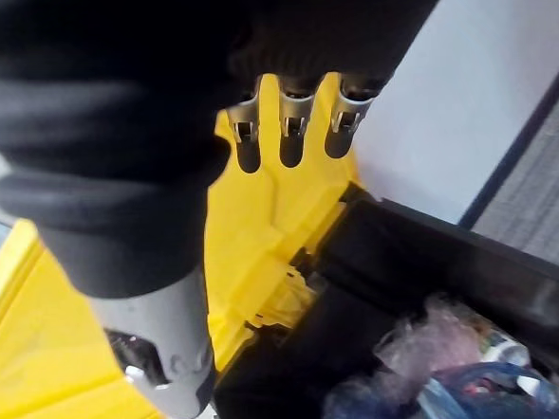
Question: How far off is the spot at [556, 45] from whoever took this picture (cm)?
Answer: 55.2cm

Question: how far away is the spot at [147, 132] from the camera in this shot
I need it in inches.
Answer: 1.7in

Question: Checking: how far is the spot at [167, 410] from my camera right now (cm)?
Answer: 7.4cm

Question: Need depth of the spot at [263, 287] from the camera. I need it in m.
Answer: 0.365m

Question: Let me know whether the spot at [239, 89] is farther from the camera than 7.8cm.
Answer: No

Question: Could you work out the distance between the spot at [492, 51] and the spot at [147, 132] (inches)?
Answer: 23.4in

